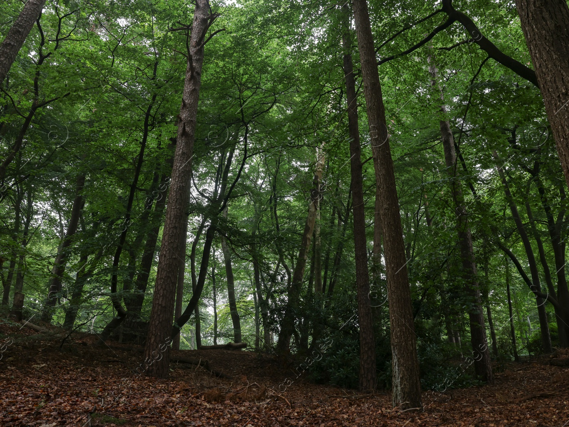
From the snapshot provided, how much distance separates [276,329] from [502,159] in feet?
25.8

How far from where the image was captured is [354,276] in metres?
14.2

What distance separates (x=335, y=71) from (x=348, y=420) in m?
8.27

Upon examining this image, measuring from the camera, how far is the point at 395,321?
5695 millimetres

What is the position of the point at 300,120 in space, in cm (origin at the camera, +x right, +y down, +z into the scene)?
(48, -270, 1067)

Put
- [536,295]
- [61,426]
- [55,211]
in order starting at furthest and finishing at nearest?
[55,211] → [536,295] → [61,426]

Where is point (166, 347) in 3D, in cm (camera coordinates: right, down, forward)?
(-223, 255, 706)

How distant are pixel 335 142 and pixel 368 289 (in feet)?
11.7

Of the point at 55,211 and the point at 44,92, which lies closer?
the point at 44,92

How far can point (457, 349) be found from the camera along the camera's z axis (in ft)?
32.9

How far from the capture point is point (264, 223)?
59.6 feet

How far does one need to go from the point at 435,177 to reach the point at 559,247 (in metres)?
5.11

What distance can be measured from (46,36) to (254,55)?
6.83 metres

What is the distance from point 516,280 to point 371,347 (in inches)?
586

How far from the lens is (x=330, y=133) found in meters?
10.00

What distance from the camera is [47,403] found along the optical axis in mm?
4556

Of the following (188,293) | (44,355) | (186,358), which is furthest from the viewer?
(188,293)

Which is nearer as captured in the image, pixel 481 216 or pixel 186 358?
pixel 481 216

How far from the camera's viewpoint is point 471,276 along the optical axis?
8.94m

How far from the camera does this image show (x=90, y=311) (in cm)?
759

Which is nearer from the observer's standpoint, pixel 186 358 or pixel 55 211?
pixel 186 358

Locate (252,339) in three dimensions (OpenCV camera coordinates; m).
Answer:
(-2.37, 9.38, 27.64)

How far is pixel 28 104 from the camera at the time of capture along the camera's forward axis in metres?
9.93
